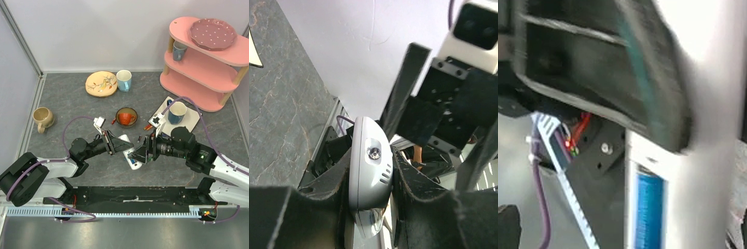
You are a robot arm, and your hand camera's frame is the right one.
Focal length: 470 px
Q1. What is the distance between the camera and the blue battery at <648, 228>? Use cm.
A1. 15.5

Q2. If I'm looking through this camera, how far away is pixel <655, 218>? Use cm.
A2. 15.3

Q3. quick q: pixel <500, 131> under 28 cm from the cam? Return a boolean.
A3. False

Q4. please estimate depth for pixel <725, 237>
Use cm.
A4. 14.5

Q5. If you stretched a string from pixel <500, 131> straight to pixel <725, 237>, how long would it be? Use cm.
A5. 53.0

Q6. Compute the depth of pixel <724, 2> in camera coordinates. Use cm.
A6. 12.5

